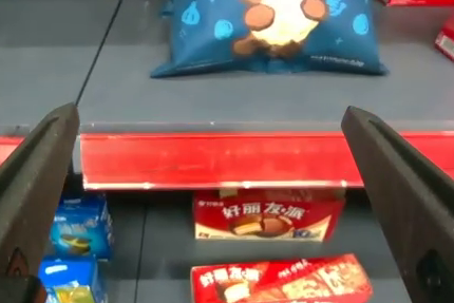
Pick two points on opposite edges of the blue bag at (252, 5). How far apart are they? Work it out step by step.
True span ≈ 15.9 cm
Opposite edges: (177, 6), (369, 4)
Span in the image = √((369 - 177)² + (6 - 4)²) = 192 px
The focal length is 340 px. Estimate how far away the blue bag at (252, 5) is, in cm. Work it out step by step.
Distance = focal length · true span / span in the image = 340 · 15.9 / 192 = 28.2 cm
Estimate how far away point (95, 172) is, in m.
0.259
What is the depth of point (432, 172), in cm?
9.0
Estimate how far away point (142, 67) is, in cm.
32.8
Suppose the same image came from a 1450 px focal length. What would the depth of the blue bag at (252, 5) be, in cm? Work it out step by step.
Distance = focal length · true span / span in the image = 1450 · 15.9 / 192 = 120.1 cm
